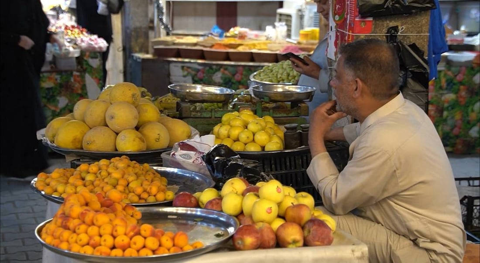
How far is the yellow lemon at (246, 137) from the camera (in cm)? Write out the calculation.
Edge pixels: (238, 136), (253, 136)
Real span ~ 8.2 cm
Span in the image = 253 - 238 = 15 px
Focal length ~ 590 px
Depth = focal length * real span / span in the image = 590 * 8.2 / 15 = 322.5 cm
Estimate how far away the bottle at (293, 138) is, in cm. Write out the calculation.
Edge pixels: (292, 123), (292, 149)
Real span ~ 13.7 cm
Span in the image = 149 - 123 = 26 px
Depth = focal length * real span / span in the image = 590 * 13.7 / 26 = 310.9 cm
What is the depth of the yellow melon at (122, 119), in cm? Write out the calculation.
Edge pixels: (105, 116), (138, 116)
Real span ~ 17.5 cm
Span in the image = 138 - 105 = 33 px
Depth = focal length * real span / span in the image = 590 * 17.5 / 33 = 312.9 cm
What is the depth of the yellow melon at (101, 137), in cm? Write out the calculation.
Edge pixels: (82, 138), (116, 138)
Real span ~ 17.3 cm
Span in the image = 116 - 82 = 34 px
Depth = focal length * real span / span in the image = 590 * 17.3 / 34 = 300.2 cm
